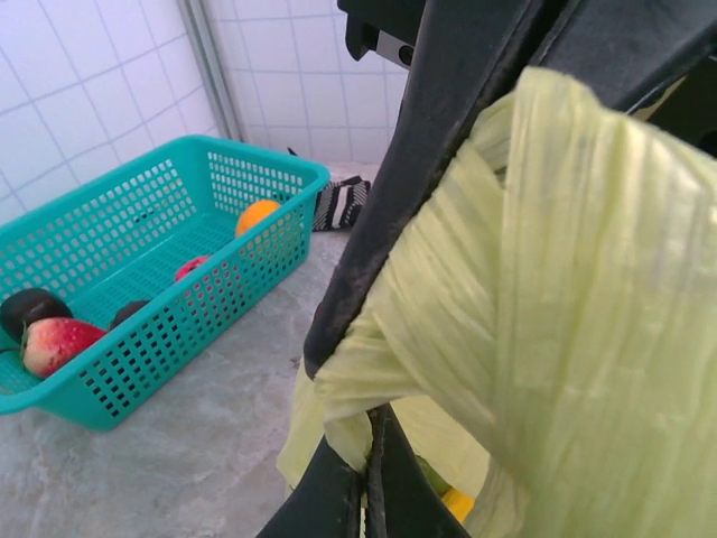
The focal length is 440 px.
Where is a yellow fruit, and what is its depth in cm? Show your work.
Location: (250, 213)
Edges: (236, 226), (272, 201)
Apparent span = sqrt((272 - 236)^2 + (226 - 201)^2) = 44 px
True span: about 4.8 cm
Distance = focal length * true span / apparent span = 440 * 4.8 / 44 = 48.0 cm
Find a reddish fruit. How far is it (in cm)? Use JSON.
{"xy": [53, 341], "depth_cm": 39.5}
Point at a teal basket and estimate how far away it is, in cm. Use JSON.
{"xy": [108, 247], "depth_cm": 52.8}
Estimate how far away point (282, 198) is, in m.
0.53
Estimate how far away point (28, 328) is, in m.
0.41
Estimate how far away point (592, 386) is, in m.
0.06
